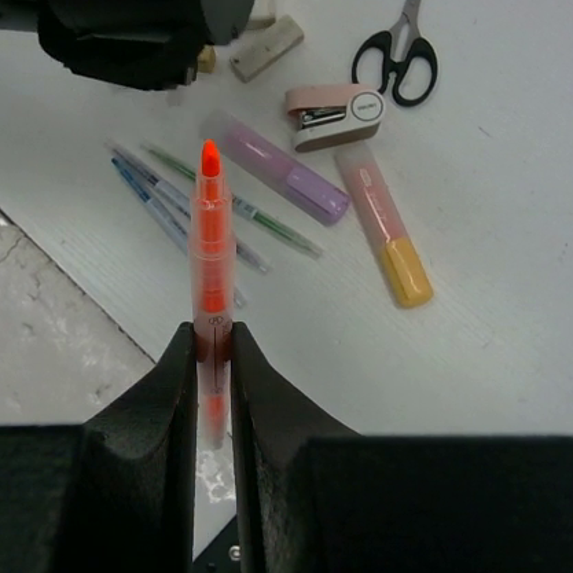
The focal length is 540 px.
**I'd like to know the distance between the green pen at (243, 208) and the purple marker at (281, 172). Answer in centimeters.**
3.6 centimeters

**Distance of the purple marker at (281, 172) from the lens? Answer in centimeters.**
37.1 centimeters

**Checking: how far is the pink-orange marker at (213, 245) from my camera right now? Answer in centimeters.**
11.3 centimeters

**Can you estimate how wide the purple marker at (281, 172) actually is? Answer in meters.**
0.025 meters

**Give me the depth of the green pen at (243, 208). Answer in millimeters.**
381 millimeters

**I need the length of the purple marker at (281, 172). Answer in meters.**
0.119 meters

